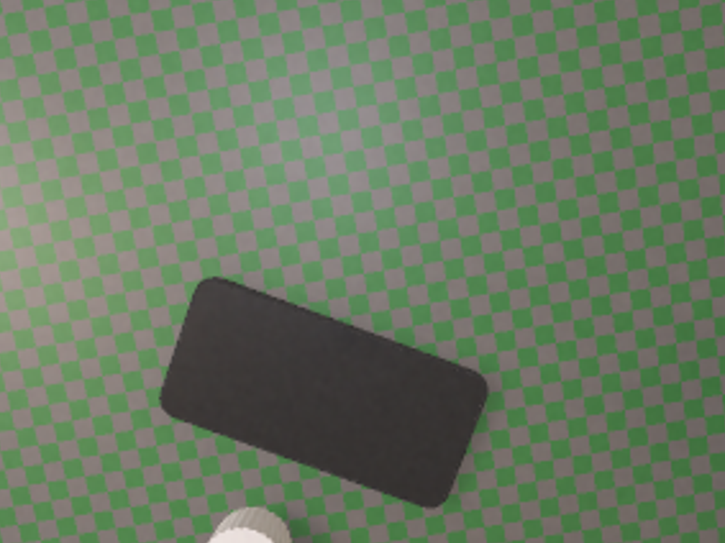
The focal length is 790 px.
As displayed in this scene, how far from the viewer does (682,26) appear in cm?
38.4

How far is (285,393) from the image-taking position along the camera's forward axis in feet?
1.289

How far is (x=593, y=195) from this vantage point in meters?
0.389

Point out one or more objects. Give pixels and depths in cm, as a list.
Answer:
- phone (321, 393): 39.2 cm

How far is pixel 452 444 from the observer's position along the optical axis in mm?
390

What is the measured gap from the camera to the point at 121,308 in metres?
0.404

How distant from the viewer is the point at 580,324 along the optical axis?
39.2 cm

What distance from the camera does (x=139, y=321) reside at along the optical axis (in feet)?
1.324

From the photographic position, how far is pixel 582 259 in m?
0.391
